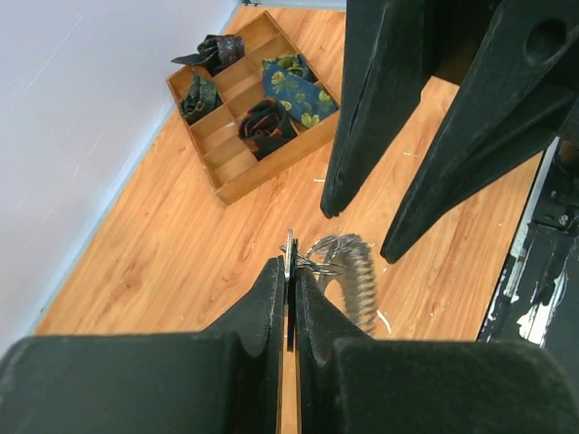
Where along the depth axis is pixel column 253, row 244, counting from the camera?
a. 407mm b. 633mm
b
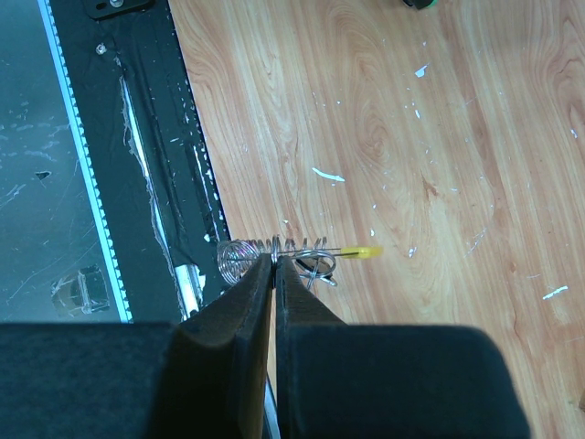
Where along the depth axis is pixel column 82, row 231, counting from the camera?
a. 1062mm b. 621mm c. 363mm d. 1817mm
c
